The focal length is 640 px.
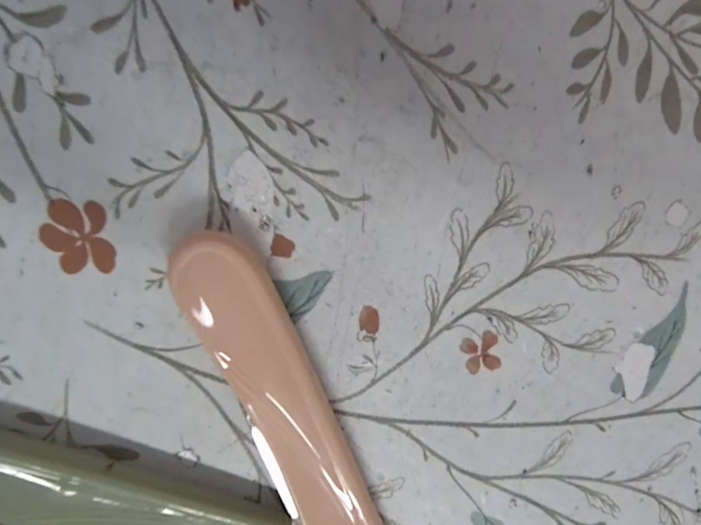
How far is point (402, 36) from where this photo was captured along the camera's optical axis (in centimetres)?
16.1

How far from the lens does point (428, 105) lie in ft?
0.54

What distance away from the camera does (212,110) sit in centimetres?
16.3

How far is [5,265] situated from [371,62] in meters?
0.10

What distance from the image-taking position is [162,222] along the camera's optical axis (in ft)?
0.55

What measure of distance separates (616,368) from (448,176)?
71mm

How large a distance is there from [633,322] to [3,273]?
0.17 m

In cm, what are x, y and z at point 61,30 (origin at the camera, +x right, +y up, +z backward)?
(-6.6, 4.9, -16.0)

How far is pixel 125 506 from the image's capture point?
0.17 m

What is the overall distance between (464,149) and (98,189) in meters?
0.09

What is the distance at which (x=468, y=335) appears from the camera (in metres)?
0.17

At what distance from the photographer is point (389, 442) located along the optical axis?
17.7 centimetres

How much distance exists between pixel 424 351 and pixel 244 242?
55mm

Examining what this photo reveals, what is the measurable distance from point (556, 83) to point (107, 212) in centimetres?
11.6

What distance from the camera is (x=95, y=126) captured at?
0.16 meters

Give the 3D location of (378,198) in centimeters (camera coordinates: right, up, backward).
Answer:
(0.7, 1.5, -16.7)

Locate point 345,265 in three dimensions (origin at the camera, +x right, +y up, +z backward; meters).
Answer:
(-0.001, -0.002, -0.169)

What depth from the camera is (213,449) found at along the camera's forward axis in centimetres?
17.6
